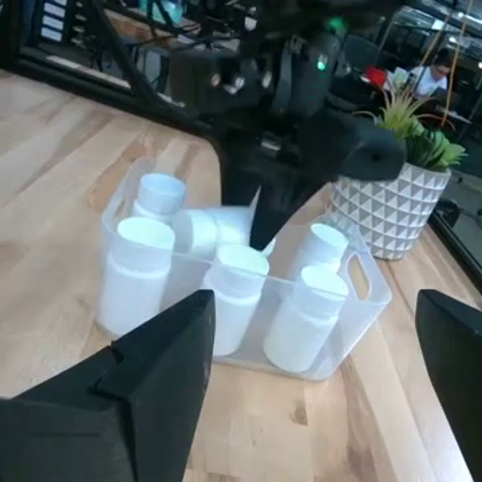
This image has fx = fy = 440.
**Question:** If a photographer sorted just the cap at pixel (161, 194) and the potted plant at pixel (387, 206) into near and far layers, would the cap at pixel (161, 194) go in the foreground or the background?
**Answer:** the foreground

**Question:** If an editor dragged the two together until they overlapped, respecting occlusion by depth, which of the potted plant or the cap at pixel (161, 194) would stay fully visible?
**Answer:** the cap

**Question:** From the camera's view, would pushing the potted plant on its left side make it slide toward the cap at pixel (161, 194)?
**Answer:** no

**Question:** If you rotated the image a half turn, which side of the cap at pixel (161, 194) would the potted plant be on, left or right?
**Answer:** left

